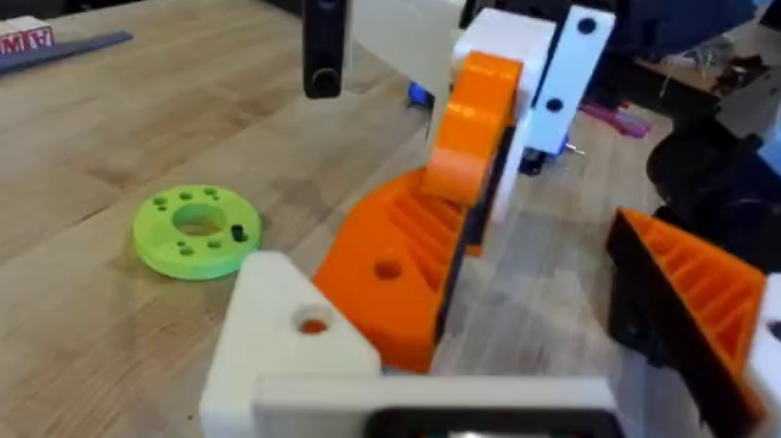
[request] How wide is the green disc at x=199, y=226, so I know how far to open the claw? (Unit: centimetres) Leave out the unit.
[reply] 8.5
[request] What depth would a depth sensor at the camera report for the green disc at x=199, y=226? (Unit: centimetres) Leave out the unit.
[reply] 38.6
